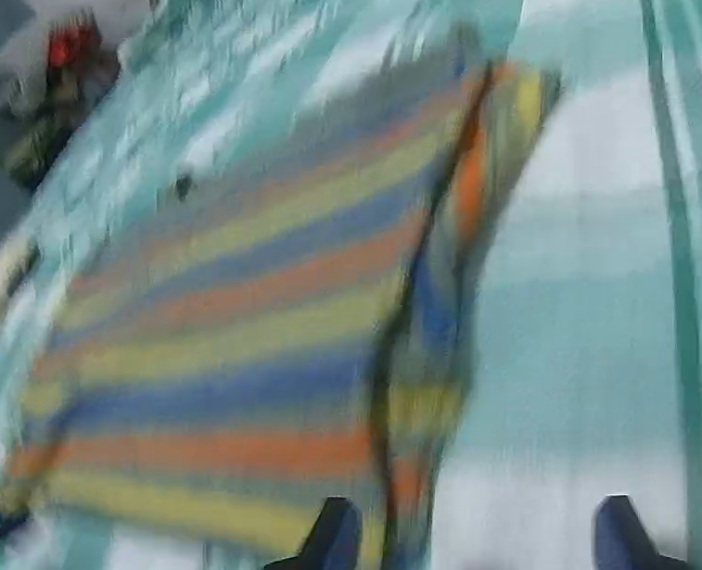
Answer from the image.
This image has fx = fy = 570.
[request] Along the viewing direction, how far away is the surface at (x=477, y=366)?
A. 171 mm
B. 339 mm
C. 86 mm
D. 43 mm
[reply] A
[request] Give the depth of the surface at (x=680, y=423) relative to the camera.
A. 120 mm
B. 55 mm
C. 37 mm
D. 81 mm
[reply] A
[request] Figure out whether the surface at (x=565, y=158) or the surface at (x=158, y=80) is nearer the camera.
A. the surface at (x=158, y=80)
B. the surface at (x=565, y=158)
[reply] B
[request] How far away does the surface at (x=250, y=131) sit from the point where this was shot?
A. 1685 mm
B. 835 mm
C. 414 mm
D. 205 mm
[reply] C
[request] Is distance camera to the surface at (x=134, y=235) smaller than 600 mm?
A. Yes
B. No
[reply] A
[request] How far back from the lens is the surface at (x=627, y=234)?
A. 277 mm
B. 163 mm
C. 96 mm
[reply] B
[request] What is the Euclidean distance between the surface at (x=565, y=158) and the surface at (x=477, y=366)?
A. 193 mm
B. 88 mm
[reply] B
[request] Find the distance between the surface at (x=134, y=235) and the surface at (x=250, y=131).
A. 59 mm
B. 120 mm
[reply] B
